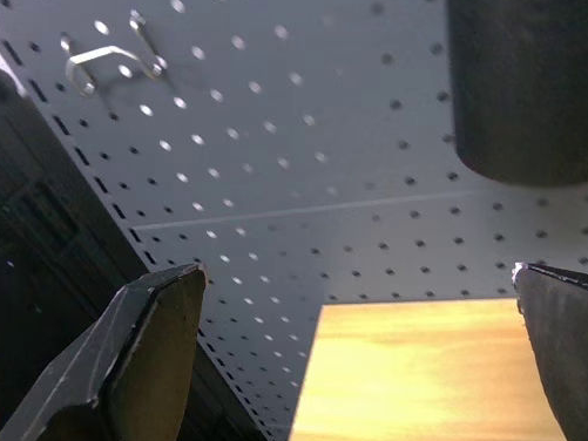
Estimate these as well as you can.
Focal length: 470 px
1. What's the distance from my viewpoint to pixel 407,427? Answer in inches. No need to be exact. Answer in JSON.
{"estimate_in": 12}
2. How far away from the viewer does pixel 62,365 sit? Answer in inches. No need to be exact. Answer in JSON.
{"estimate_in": 3}
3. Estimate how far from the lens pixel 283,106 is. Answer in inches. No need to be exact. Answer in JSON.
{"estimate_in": 11}
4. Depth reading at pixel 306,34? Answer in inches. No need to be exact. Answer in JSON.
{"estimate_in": 10}
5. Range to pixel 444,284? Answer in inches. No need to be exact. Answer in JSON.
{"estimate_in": 14}
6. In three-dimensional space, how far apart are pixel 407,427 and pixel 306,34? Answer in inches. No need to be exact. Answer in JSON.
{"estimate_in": 10}
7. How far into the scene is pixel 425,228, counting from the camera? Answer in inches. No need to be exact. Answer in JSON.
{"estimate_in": 13}
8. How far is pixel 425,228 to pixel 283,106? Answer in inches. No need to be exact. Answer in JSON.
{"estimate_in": 5}
